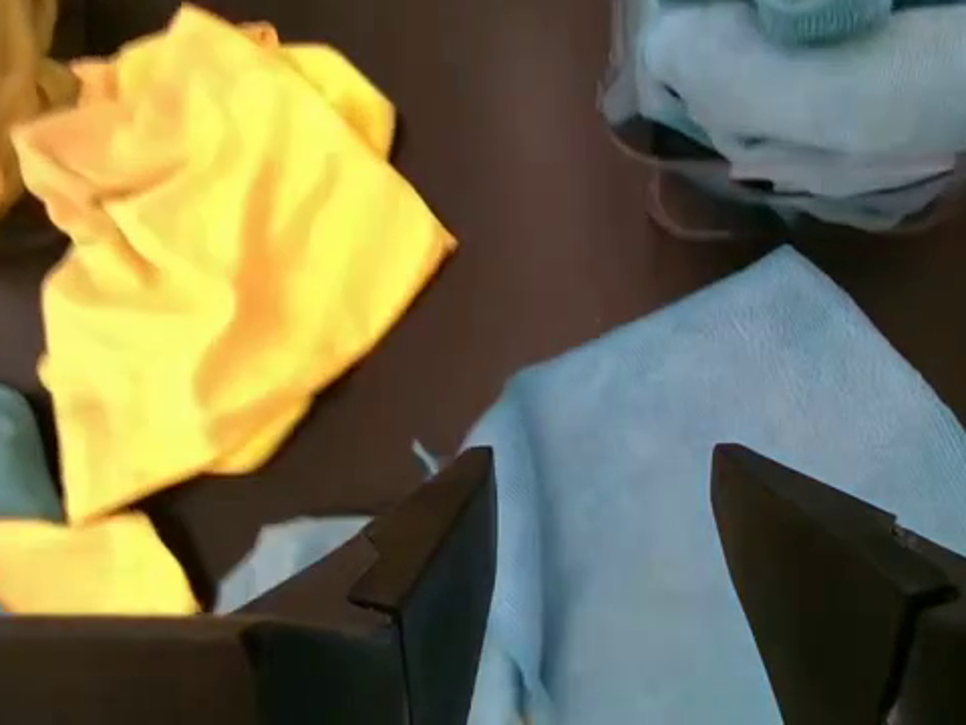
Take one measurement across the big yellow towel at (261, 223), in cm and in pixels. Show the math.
Physical size ≈ 19.2 cm
Endpoints: (44, 290), (402, 181)
Size in pixels = √((402 - 44)² + (290 - 181)²) = 374 px
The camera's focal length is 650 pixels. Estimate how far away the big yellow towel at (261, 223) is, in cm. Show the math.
Distance = focal length · physical size / size in pixels = 650 · 19.2 / 374 = 33.4 cm
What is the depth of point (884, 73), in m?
0.201
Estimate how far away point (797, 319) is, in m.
0.297
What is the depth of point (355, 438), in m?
0.345
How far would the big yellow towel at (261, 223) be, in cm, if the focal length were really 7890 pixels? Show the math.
Distance = focal length · physical size / size in pixels = 7890 · 19.2 / 374 = 405.0 cm
